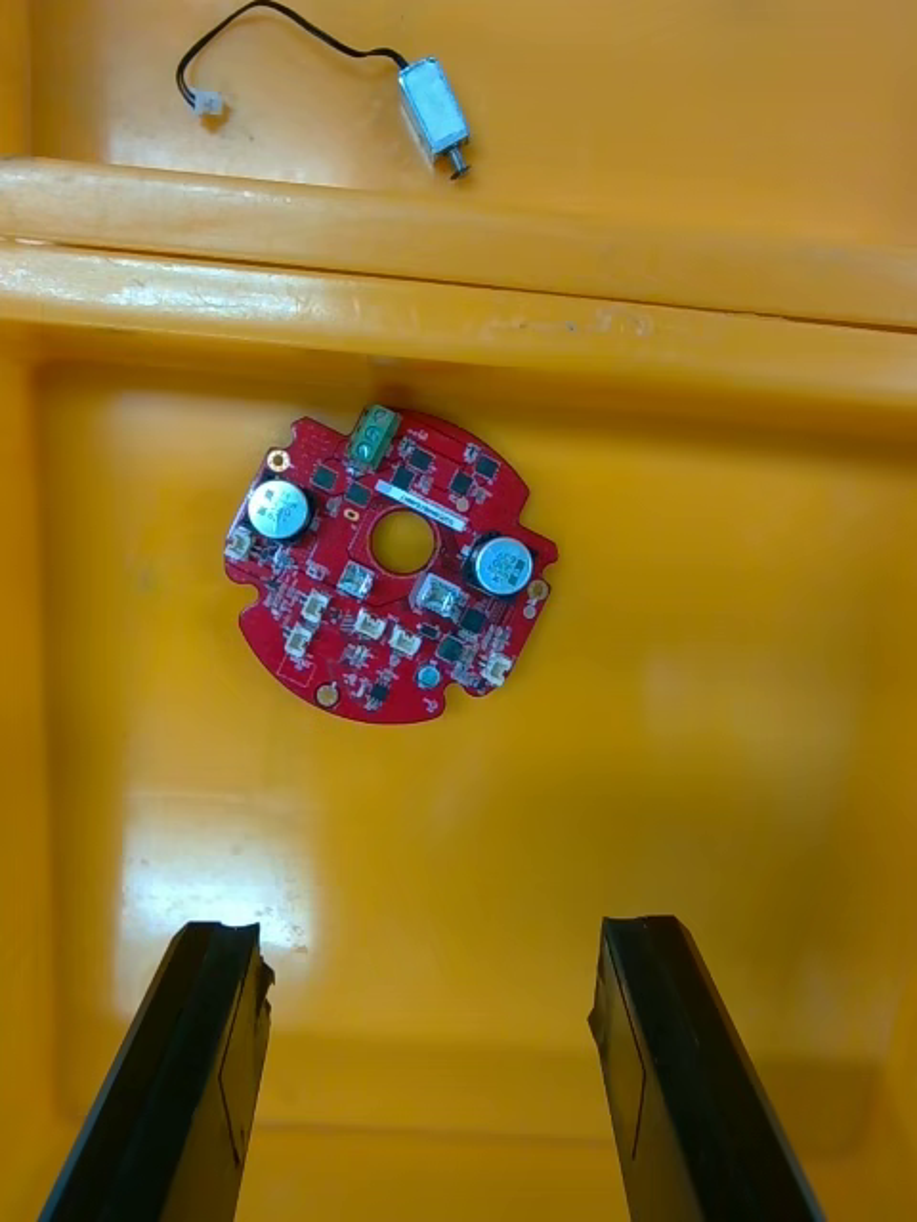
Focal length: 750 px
Operator: Would the circuit board make it through a 3 inches-wide passage?
Robot: No
Operator: Give me the range from the camera to the silver component at pixel (272, 506). (in inches)
Robot: About 7.8 inches
Operator: Do you know how wide the silver component at pixel (272, 506) is (inches)?
Robot: About 0.6 inches
